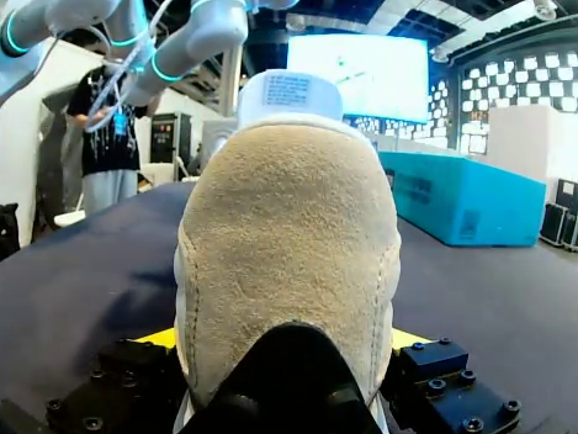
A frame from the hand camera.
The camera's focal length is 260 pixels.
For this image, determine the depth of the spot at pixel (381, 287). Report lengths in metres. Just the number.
0.074

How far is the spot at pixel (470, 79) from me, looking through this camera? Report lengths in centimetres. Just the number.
451.4

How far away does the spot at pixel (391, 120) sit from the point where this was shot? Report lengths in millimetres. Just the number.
1537

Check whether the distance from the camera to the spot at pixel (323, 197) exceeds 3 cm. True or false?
True.

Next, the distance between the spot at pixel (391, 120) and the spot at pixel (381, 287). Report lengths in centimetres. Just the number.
173.1

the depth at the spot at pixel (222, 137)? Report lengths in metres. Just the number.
2.978

